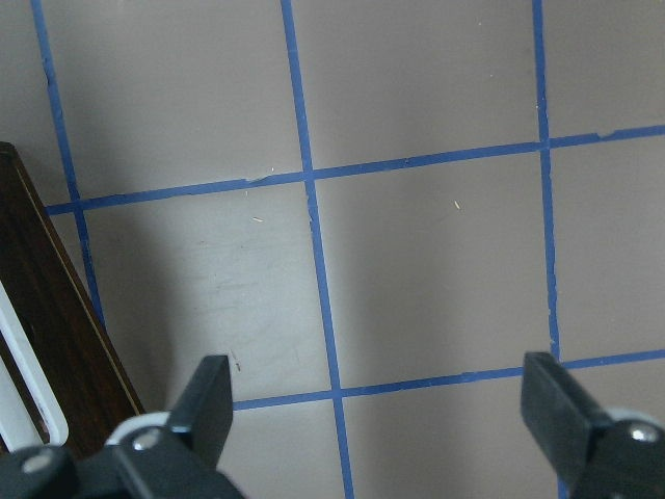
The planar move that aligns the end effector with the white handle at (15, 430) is 24.0 centimetres to the left and 12.2 centimetres down.
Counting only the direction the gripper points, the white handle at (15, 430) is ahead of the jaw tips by 14.8 centimetres.
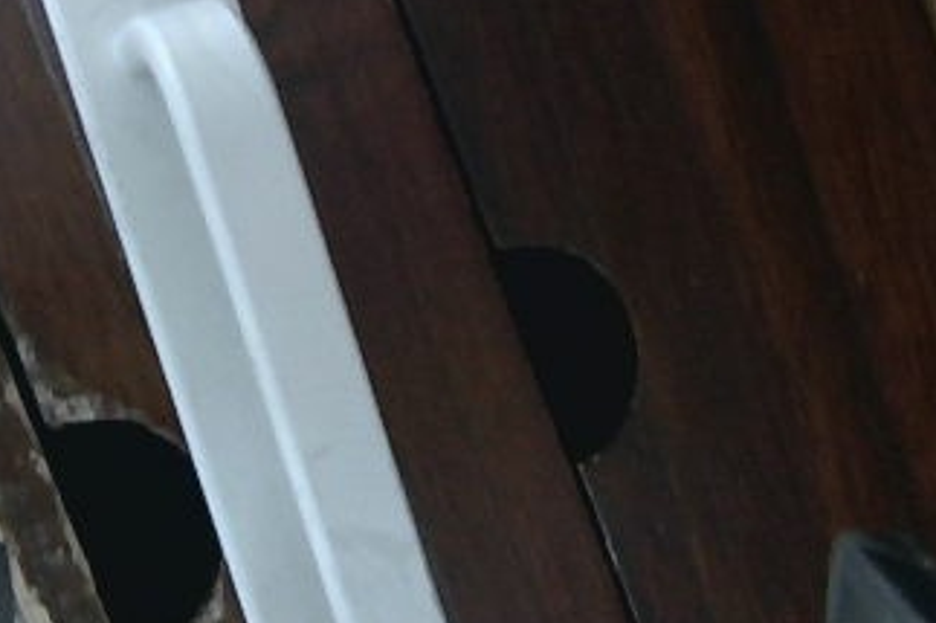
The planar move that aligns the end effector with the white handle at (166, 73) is 3.4 centimetres to the left and 5.1 centimetres up.
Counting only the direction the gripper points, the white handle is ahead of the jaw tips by 3.9 centimetres.
